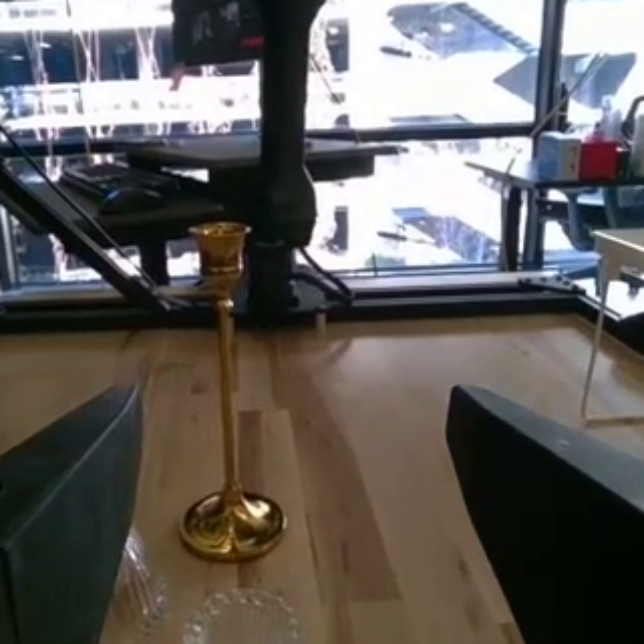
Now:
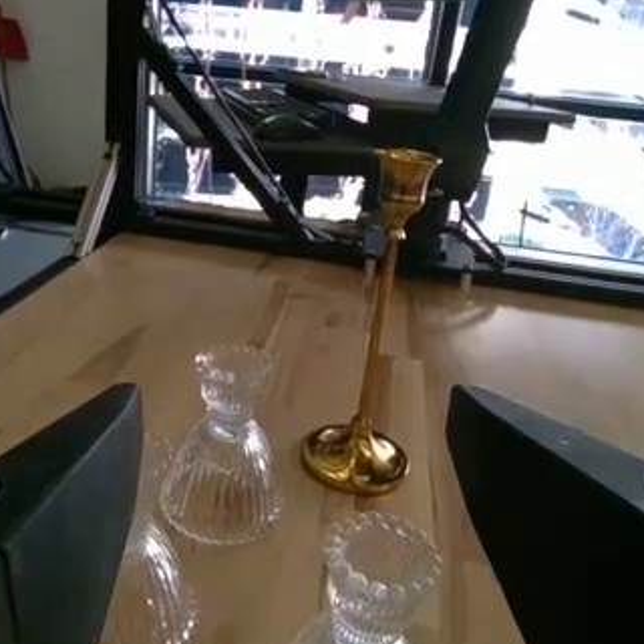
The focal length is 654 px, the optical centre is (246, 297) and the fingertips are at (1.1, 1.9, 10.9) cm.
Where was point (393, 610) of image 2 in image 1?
out of view
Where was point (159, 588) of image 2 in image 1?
out of view
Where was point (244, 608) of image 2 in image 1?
out of view
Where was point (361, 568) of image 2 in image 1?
out of view
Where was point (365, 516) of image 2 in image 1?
[223, 596]
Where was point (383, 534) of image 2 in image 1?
[239, 611]
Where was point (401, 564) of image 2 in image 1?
[256, 639]
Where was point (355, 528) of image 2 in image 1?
[212, 612]
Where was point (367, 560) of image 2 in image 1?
[225, 643]
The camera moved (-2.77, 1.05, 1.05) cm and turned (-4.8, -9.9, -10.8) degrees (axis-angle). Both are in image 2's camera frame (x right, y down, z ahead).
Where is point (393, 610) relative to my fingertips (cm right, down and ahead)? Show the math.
Same point in image 1: out of view, so can't triangulate
Estimated depth ~ 19.9 cm
Right of the camera = (x - centre x) * depth / focal length = (393 - 246) * 19.9 / 654 = 4.5 cm
Down from the camera = (y - centre y) * depth / focal length = (610 - 297) * 19.9 / 654 = 9.5 cm
From the fingertips = (right, down, depth) - fingertips = (4.5, 9.5, 19.9) - (1.1, 1.9, 10.9) = (3.4, 7.6, 9.0) cm
Between the fingers? no
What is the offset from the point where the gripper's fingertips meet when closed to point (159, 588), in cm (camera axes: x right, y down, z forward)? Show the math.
Same point in image 1: out of view, so can't triangulate
Estimated depth ~ 29.3 cm
Right of the camera = (x - centre x) * depth / focal length = (159 - 246) * 29.3 / 654 = -3.9 cm
Down from the camera = (y - centre y) * depth / focal length = (588 - 297) * 29.3 / 654 = 13.0 cm
From the fingertips = (right, down, depth) - fingertips = (-3.9, 13.0, 29.3) - (1.1, 1.9, 10.9) = (-5.0, 11.1, 18.4) cm
Between the fingers? no
